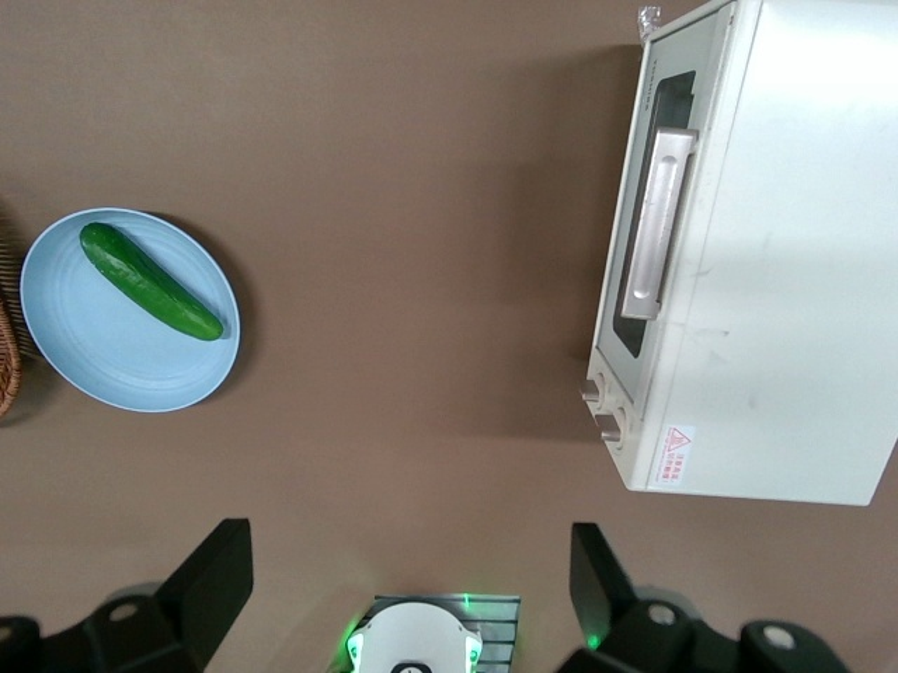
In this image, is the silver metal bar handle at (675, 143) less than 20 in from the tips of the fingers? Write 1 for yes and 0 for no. 1
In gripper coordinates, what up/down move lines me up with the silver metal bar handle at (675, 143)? up by 6.1 in
